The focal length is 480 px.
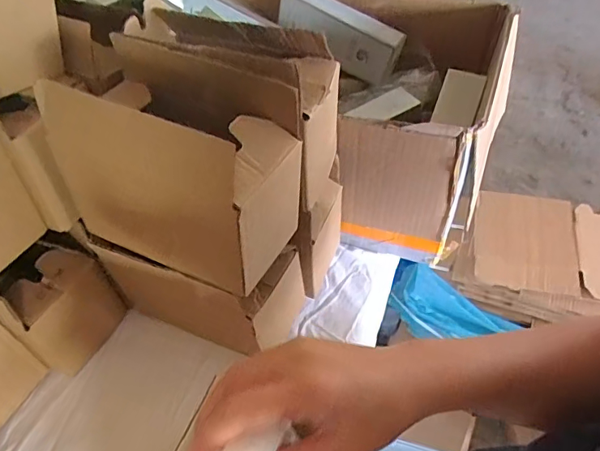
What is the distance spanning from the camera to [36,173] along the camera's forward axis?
0.42 meters

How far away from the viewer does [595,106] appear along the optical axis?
200.5cm

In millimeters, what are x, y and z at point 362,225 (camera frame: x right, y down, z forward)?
(82, -1, 624)

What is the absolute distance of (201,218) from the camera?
1.168 feet

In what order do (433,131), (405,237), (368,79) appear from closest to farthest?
1. (433,131)
2. (405,237)
3. (368,79)

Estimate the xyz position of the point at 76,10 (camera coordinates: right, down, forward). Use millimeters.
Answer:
(-228, -220, 486)

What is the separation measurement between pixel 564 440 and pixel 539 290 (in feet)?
1.87

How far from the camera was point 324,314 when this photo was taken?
0.59 meters

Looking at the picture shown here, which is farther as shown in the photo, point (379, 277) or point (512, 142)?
point (512, 142)

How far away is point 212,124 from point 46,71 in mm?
159

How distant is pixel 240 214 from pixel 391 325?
93.7cm

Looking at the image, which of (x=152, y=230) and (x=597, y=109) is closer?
(x=152, y=230)

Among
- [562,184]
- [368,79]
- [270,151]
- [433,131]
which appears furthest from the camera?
[562,184]

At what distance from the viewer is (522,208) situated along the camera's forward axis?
2.943 ft

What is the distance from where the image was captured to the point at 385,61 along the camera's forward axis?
2.453ft

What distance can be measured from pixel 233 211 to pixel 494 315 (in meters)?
0.67

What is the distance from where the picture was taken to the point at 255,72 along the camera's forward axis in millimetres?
356

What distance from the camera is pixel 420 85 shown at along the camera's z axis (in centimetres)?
64.5

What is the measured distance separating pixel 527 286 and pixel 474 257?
0.10 metres

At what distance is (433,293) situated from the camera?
89.4cm

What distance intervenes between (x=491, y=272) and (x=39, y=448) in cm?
70.5

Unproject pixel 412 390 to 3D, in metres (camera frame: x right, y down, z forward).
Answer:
(0.068, 0.100, 0.290)

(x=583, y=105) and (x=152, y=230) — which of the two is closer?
(x=152, y=230)
